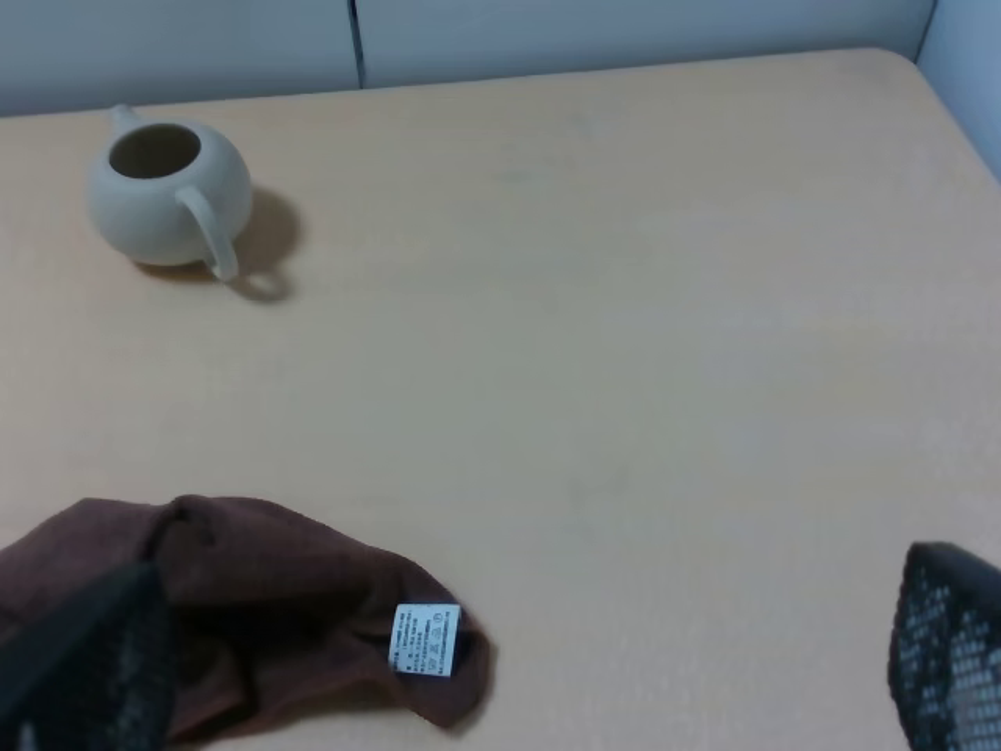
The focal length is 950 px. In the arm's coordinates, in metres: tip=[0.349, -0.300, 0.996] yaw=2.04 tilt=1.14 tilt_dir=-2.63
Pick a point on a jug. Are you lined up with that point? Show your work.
Jug: pixel (165, 188)
Going straight down, the gripper lands: below the picture
Offset right in the picture ≈ -0.183 m
Offset up in the picture ≈ 0.351 m
Picture right, in the arm's axes = (cos(yaw), sin(yaw)) = (cos(2.04), sin(2.04)) = (-0.452, 0.892)
Picture up, in the arm's axes = (-sin(yaw), cos(yaw)) = (-0.892, -0.452)
Move = offset right × picture right + offset up × picture up = -0.183 × (-0.452, 0.892) + 0.351 × (-0.892, -0.452) = (-0.230, -0.322) m
Goal = tip + move = (0.349, -0.300) + (-0.230, -0.322) = (0.119, -0.622) m
Length of the move = √((-0.230)² + (-0.322)²) = 0.396 m
Lined up (within 0.02 m)? 0.396 ≥ 0.02, so no
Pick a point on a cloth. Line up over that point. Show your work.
Cloth: pixel (258, 612)
Going straight down, the gripper lands: below the picture
Offset right in the picture ≈ -0.110 m
Offset up in the picture ≈ 0.126 m
Picture right, in the arm's axes = (cos(yaw), sin(yaw)) = (cos(2.04), sin(2.04)) = (-0.452, 0.892)
Picture up, in the arm's axes = (-sin(yaw), cos(yaw)) = (-0.892, -0.452)
Move = offset right × picture right + offset up × picture up = -0.110 × (-0.452, 0.892) + 0.126 × (-0.892, -0.452) = (-0.063, -0.155) m
Goal = tip + move = (0.349, -0.300) + (-0.063, -0.155) = (0.286, -0.455) m
Length of the move = √((-0.063)² + (-0.155)²) = 0.167 m
Lined up before moving (within 0.02 m)? 0.167 ≥ 0.02, so no
